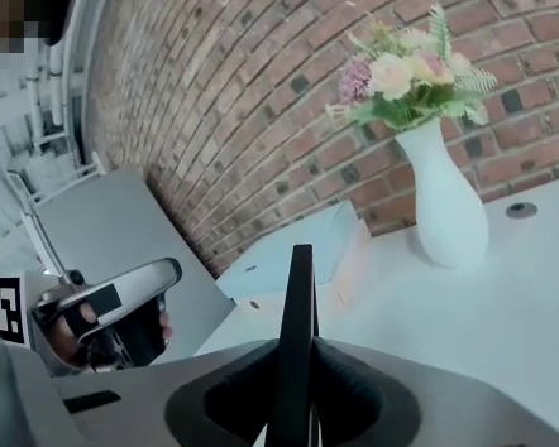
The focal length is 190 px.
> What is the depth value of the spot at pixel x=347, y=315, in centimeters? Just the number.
27.3
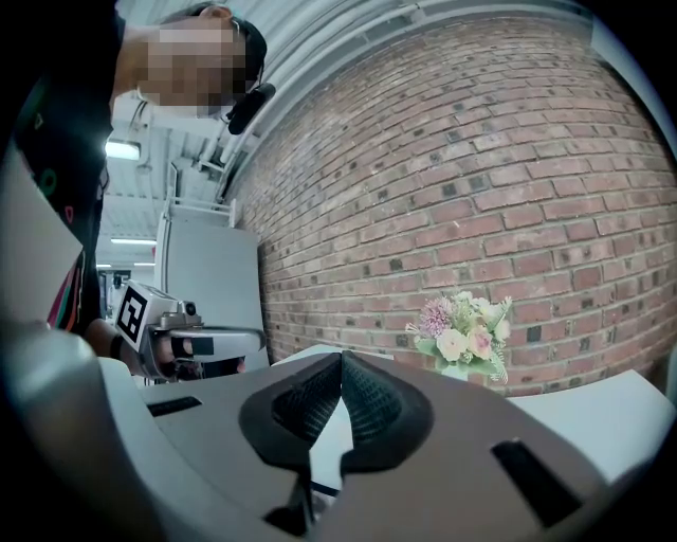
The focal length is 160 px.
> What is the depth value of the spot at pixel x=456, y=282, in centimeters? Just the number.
37.6
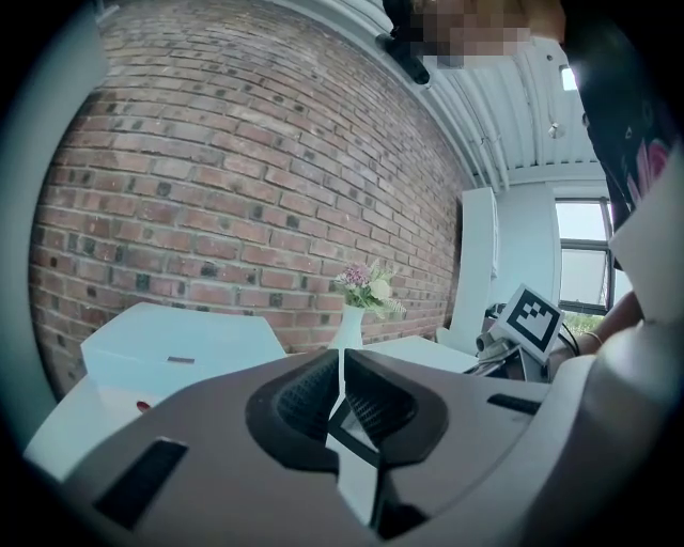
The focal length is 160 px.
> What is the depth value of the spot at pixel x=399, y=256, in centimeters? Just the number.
78.1
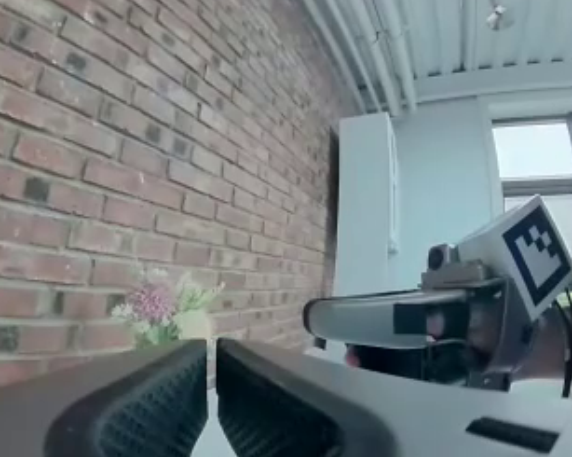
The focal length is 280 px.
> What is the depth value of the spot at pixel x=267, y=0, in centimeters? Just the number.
99.6
